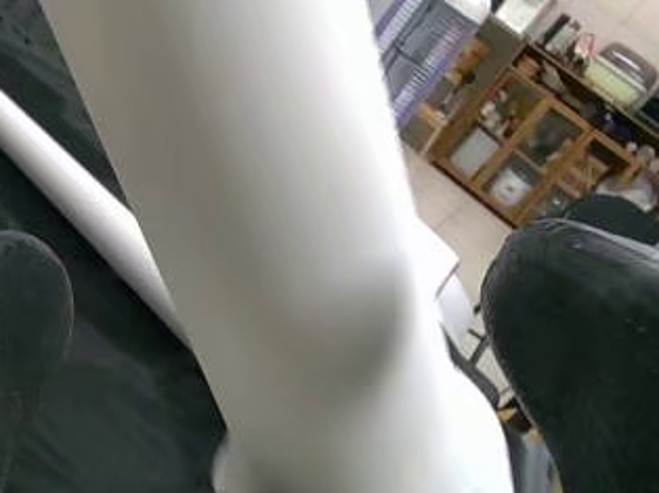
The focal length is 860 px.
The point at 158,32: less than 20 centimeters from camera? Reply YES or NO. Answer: YES
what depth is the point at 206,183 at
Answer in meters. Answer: 0.087 meters
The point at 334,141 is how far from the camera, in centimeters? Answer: 8.9 centimeters
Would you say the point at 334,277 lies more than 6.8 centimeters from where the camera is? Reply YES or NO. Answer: YES
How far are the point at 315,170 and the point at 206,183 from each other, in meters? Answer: 0.011 meters
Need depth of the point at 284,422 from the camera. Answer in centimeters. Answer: 10.5 centimeters
